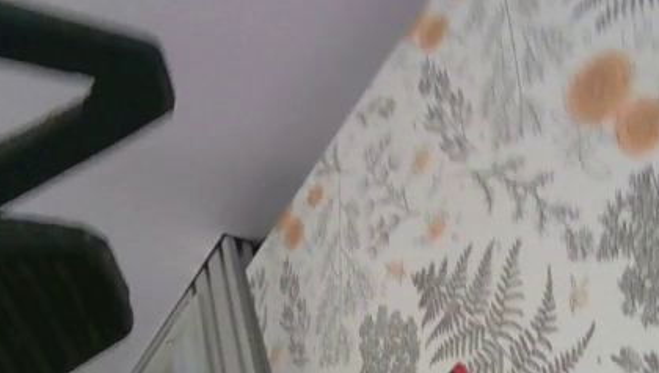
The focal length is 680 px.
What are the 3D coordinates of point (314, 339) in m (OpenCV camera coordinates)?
(-0.011, 0.117, 0.509)

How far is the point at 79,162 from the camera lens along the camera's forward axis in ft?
0.53

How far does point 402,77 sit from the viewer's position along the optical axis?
534 millimetres

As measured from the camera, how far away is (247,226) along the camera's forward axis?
0.69 metres

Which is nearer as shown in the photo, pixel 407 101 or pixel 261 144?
pixel 407 101

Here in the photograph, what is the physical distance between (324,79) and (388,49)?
6.2 centimetres

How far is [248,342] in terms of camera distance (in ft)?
1.90

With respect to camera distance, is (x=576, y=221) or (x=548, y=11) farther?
(x=548, y=11)

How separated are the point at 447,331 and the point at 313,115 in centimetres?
29.1

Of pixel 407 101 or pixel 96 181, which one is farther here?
pixel 96 181

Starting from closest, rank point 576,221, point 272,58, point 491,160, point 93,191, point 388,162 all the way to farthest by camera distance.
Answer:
point 576,221, point 491,160, point 388,162, point 272,58, point 93,191

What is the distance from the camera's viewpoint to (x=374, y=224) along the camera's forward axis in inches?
19.60

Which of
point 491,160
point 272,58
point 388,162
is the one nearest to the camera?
point 491,160

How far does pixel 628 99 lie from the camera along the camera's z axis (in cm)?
34.8

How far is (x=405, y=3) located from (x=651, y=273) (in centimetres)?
35.4

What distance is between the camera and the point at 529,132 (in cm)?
39.9

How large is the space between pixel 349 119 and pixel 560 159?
0.24 metres

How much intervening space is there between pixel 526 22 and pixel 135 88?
0.34 m

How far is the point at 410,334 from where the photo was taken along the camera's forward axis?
0.42m

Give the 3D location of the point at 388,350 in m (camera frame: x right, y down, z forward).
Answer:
(0.039, 0.108, 0.435)

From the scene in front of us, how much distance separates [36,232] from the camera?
78 millimetres

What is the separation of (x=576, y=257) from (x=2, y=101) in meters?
0.45

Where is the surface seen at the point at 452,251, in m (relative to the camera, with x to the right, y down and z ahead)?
(0.078, 0.041, 0.417)
